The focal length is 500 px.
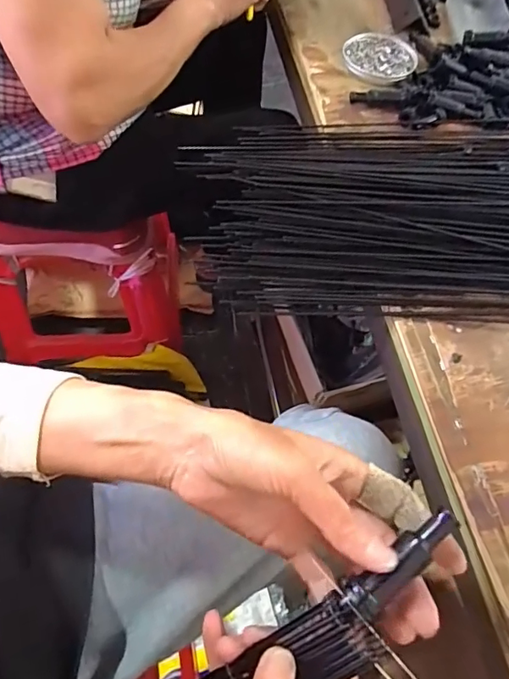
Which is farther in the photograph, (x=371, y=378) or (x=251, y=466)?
(x=371, y=378)

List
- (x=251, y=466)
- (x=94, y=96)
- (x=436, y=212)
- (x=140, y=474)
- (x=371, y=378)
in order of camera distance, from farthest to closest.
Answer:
1. (x=371, y=378)
2. (x=94, y=96)
3. (x=436, y=212)
4. (x=140, y=474)
5. (x=251, y=466)

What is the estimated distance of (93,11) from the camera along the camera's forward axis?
18.01 inches

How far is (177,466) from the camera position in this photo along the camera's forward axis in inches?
11.22

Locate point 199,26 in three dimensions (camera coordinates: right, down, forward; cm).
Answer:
(-6.4, -36.5, 54.9)

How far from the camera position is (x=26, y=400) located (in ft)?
1.059

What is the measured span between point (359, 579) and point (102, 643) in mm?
256

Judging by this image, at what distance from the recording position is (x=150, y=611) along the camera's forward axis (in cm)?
41.0

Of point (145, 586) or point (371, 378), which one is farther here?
point (371, 378)

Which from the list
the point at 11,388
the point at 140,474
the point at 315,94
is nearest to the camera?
the point at 140,474

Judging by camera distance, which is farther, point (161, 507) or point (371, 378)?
point (371, 378)

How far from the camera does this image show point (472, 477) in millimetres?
374

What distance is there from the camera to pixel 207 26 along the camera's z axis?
56.3 cm

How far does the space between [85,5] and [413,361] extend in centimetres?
45.1

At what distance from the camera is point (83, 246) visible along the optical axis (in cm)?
78.3

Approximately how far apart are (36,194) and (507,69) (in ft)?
1.981

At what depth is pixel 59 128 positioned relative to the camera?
49.6 centimetres

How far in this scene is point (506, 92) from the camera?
0.553 m

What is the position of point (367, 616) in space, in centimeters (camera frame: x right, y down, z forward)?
(5.5, 13.4, 25.4)

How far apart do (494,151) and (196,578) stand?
472mm

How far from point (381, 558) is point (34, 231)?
2.257ft

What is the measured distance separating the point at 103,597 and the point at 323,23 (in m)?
0.688

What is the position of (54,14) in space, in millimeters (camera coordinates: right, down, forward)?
(-187, -304, 437)
